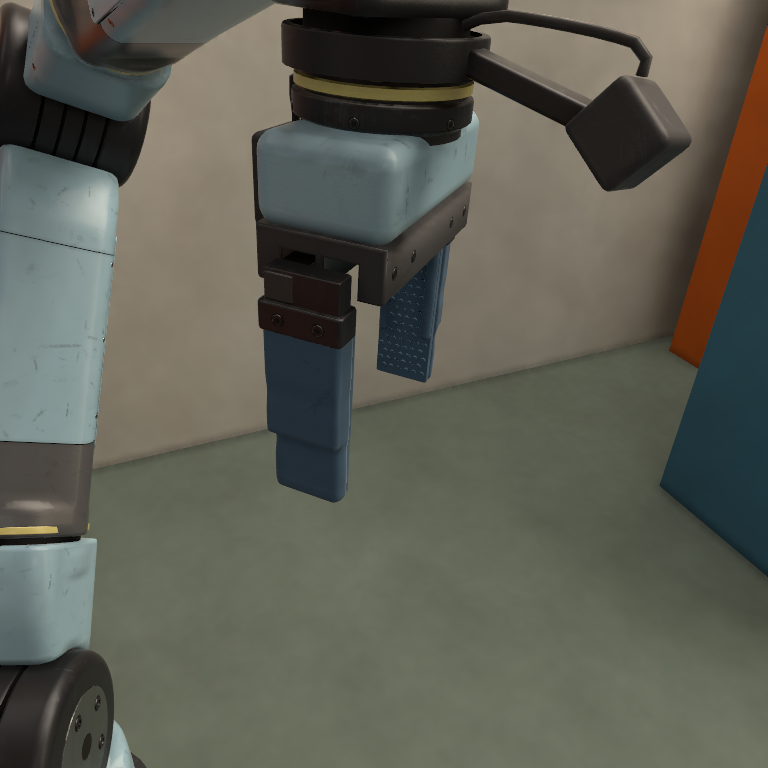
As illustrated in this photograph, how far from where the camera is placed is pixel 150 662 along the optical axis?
1.643 metres

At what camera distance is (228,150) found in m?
1.913

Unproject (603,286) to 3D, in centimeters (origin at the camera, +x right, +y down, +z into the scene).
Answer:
(95.9, -42.6, 285.0)

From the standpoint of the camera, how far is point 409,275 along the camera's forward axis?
23.2 centimetres

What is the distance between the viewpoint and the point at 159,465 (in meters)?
2.285

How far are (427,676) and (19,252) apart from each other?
147.2cm

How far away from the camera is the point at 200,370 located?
2236 millimetres

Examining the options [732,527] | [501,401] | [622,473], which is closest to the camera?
[732,527]

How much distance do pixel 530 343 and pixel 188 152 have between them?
1616 mm

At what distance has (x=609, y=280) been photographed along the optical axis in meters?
2.847

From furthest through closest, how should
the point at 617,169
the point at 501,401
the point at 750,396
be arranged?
the point at 501,401 → the point at 750,396 → the point at 617,169

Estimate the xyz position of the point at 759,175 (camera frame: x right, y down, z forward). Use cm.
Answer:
(144.3, -80.1, 250.7)

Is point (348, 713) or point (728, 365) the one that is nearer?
point (348, 713)

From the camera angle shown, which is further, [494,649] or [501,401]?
[501,401]

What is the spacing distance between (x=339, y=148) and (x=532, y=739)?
1.623m

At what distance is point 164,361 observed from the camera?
85.20 inches

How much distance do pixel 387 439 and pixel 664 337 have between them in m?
1.623

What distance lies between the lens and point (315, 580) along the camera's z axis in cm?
187.7

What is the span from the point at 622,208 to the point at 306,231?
2732 millimetres

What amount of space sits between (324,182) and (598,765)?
163.4 centimetres

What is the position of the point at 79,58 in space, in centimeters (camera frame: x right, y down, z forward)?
(-19.0, -20.3, 40.6)

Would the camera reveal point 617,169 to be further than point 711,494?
No

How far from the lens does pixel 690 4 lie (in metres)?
2.317
